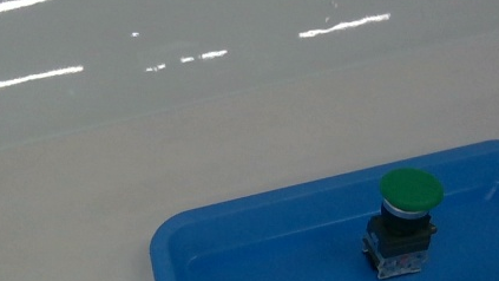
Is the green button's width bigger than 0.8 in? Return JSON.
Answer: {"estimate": true}
